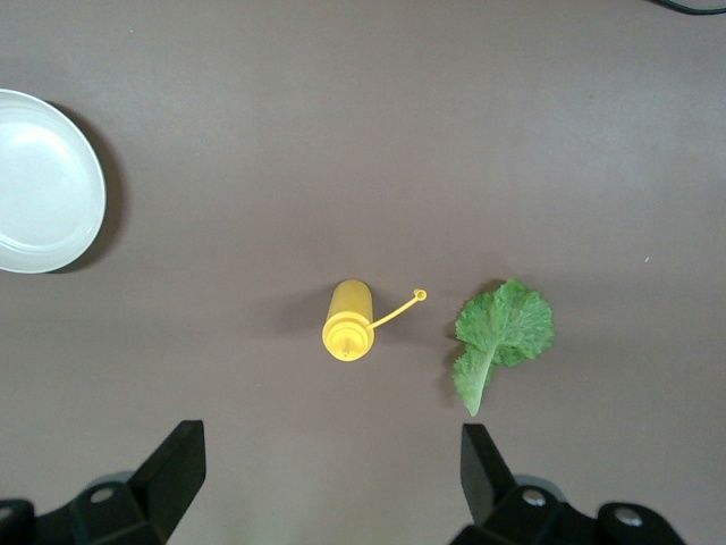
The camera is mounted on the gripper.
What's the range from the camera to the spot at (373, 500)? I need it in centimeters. 60.8 cm
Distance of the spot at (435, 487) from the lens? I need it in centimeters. 60.4 cm
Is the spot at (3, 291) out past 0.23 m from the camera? Yep
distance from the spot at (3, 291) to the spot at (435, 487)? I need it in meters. 0.610 m
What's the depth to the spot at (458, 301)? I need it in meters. 0.544 m
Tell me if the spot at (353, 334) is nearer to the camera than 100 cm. Yep
